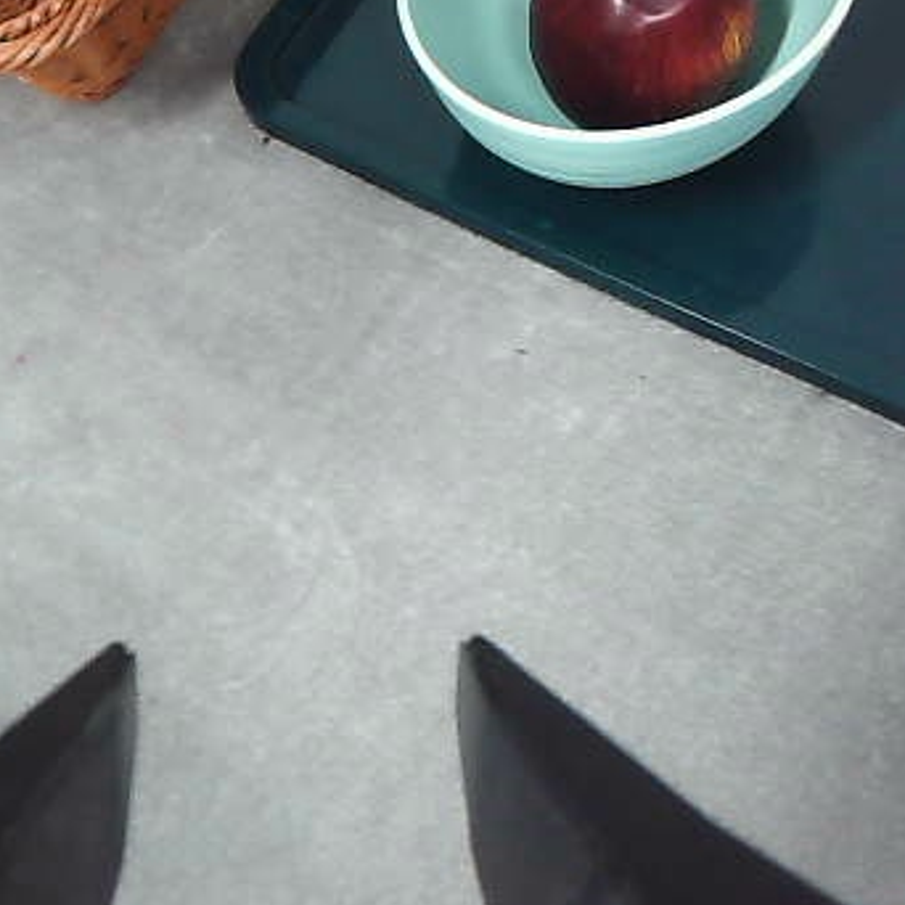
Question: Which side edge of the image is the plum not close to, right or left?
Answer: Left

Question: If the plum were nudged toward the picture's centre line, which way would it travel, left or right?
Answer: Left

